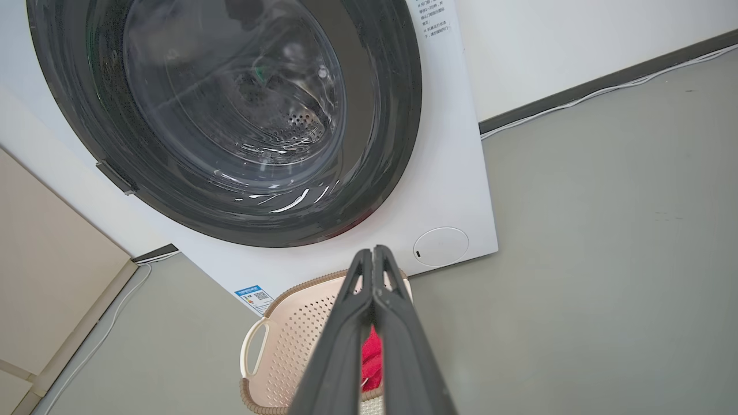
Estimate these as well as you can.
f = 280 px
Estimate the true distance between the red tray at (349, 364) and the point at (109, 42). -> The camera can't see the red tray from here.
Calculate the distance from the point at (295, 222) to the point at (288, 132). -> 14.2 centimeters
